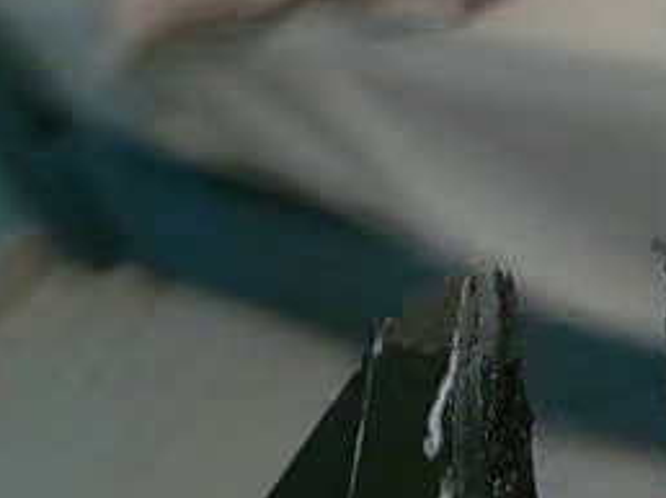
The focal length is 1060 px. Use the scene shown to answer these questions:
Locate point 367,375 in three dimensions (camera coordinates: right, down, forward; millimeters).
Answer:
(3, 10, 81)

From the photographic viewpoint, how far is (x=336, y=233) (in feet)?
3.107

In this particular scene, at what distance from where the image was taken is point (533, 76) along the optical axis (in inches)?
26.74

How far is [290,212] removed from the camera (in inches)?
38.01

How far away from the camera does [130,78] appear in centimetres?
92.0

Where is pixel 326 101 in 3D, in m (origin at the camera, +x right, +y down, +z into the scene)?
(-0.004, -0.110, 0.799)

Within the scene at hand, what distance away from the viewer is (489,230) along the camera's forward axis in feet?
2.544

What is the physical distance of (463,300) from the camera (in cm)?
9.0

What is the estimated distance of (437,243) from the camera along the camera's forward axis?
80.5 cm

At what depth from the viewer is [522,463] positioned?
0.092 meters

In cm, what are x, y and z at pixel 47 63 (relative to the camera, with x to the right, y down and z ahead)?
(-25.8, -17.0, 100.5)

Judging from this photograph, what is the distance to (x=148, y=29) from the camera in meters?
0.833
